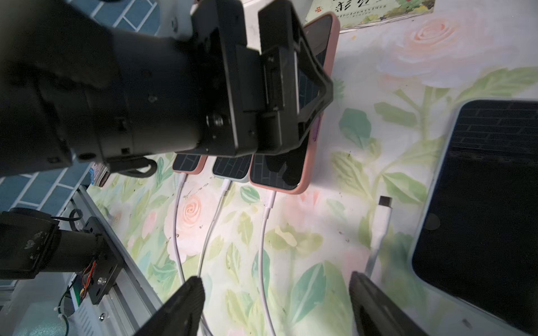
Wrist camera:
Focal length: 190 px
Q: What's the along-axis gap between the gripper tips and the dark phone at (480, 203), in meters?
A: 0.051
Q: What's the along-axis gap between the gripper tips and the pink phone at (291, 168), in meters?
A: 0.082
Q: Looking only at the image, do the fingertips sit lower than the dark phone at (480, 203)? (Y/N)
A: Y
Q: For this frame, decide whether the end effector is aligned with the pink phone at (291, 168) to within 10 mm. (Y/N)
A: N
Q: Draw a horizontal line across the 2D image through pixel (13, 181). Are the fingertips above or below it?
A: below
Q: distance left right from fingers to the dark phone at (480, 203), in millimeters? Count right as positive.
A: +149
